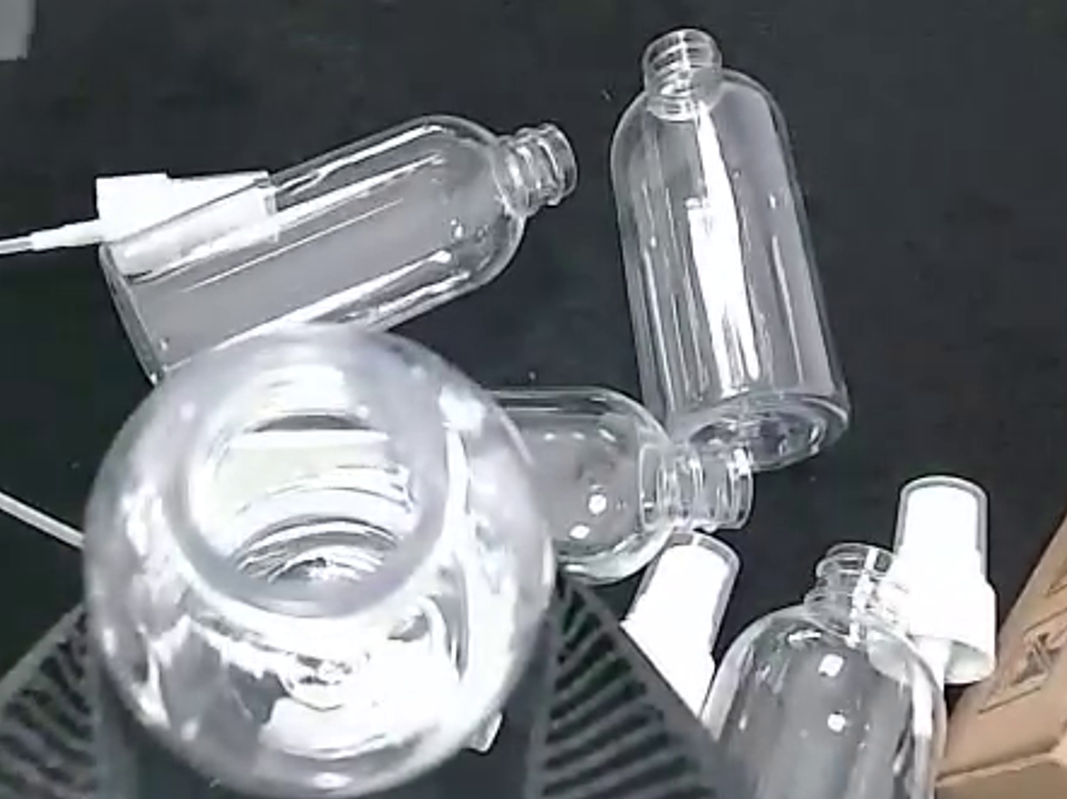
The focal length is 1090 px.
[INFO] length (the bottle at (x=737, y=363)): 10.7cm
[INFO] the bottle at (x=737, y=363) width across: 4.1cm
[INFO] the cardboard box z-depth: 18.7cm
